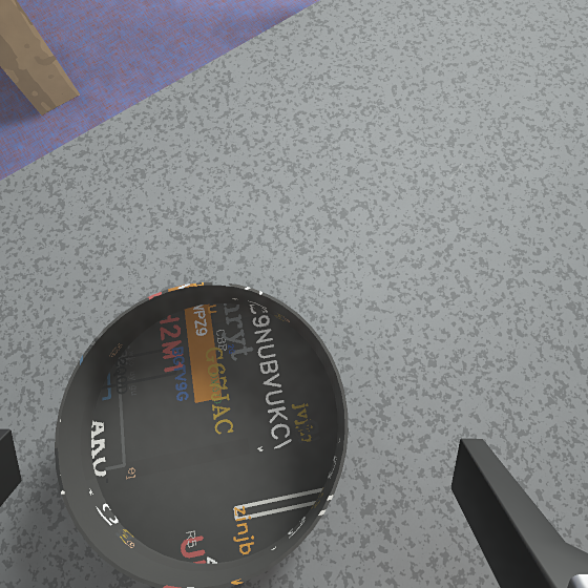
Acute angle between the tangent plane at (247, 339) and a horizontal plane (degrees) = 0
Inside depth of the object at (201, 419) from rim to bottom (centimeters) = 2.0
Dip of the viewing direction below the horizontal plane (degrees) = 72
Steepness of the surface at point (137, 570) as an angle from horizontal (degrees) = 87
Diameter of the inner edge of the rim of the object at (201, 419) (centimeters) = 9.4
